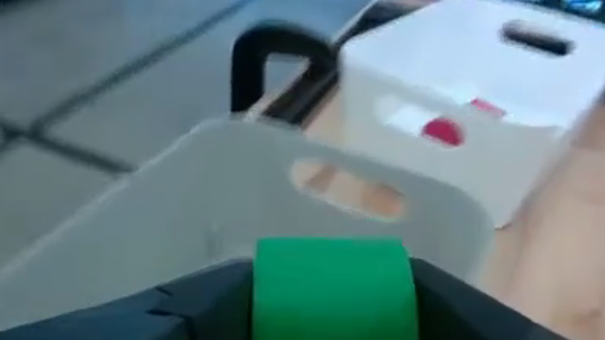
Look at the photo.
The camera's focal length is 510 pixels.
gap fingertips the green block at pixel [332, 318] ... 2.0 cm
